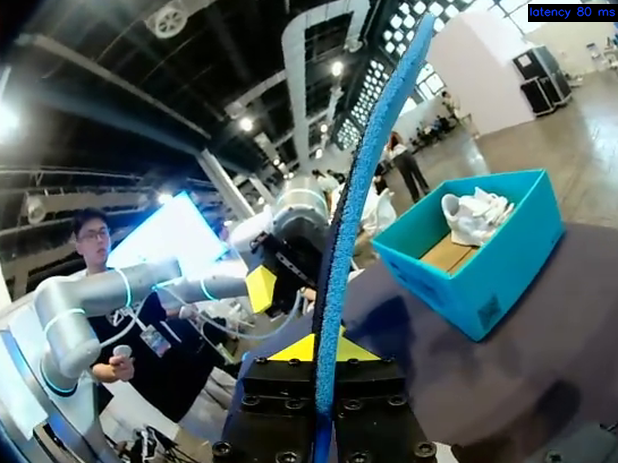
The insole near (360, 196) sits 0.07 m from the camera.
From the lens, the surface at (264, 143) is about 7.19 m away.
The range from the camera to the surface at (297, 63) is 5.01 m.
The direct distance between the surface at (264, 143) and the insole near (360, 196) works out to 7.80 m.
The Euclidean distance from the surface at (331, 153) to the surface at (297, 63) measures 2.96 m.
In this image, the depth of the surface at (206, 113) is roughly 5.33 m.
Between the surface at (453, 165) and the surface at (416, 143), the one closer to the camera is the surface at (453, 165).
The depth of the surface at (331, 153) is 7.04 m.
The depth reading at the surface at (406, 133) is 6.44 m.
